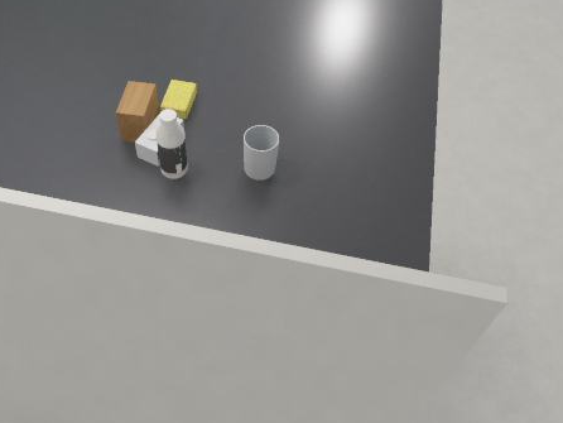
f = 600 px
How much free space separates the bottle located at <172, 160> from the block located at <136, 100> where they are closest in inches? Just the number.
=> 2.4
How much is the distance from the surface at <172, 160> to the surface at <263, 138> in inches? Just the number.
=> 7.2
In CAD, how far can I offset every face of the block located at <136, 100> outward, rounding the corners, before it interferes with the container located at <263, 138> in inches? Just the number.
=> 8.0
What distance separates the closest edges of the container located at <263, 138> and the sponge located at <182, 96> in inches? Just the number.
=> 6.6
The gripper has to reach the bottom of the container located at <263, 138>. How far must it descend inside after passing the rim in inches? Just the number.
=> 3.2
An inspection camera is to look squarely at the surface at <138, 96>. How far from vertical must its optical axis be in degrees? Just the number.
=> 0
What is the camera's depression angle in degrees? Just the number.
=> 54
